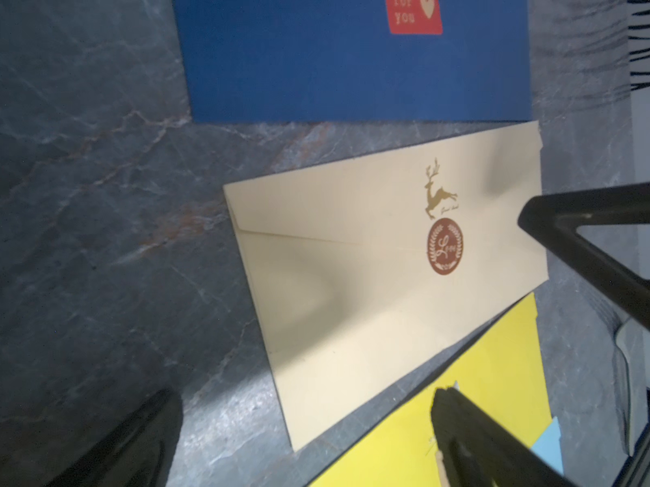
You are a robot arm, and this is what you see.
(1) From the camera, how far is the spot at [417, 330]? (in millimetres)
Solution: I'd say 153 millimetres.
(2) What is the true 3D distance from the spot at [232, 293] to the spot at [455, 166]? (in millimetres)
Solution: I'd say 138 millimetres.
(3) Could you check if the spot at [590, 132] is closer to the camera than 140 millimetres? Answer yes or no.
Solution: no
